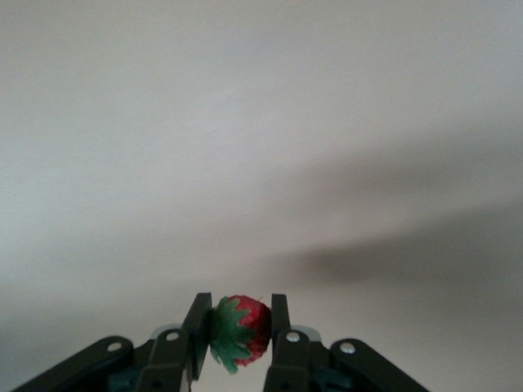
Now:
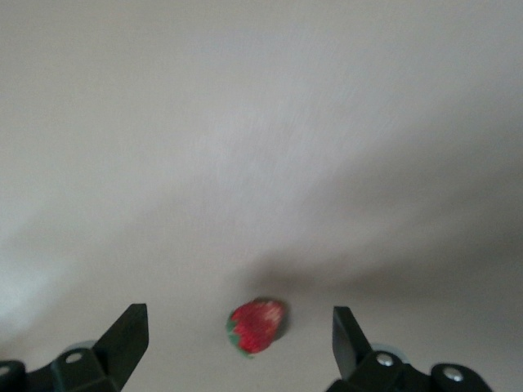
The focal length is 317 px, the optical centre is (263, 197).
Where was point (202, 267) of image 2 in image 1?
[72, 288]
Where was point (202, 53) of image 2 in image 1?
[98, 135]
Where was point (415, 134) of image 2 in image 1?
[230, 245]
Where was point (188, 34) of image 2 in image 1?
[89, 116]
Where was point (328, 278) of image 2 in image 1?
[159, 318]
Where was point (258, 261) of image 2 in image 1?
[114, 295]
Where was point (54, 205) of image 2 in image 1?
out of view
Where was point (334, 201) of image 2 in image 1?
[172, 271]
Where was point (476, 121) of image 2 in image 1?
[266, 249]
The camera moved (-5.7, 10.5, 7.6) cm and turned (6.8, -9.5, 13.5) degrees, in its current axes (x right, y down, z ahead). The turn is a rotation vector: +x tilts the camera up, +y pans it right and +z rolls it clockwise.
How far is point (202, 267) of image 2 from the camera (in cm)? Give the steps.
Match in image 1: (72, 288)
Lens distortion: small
Without the rotation = (72, 288) rotated by (-6.8, 9.5, -13.5) degrees = (159, 357)
Shift in y = 357 - 267 = 90 px
Pixels from centre = 357 - 197 = 160 px
Depth = (focal length * move down - pixels from centre * move ahead) / shift = (317 * 10.5 - 160 * 7.6) / 90 = (3328.5 - 1216) / 90 = 2112.5 / 90 = 23.5 cm
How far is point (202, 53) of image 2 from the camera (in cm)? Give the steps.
Match in image 1: (98, 135)
Lens distortion: small
Without the rotation = (98, 135) rotated by (-6.8, 9.5, -13.5) degrees = (156, 207)
Shift in y = 207 - 53 = 154 px
Pixels from centre = 207 - 197 = 10 px
Depth = (focal length * move down - pixels from centre * move ahead) / shift = (317 * 10.5 - 10 * 7.6) / 154 = (3328.5 - 76) / 154 = 3252.5 / 154 = 21.1 cm
